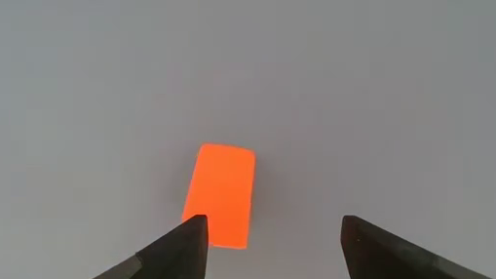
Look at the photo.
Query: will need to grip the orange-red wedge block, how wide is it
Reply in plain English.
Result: Around 2.9 centimeters across.
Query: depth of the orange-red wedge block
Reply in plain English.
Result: Its depth is about 14.9 centimeters.
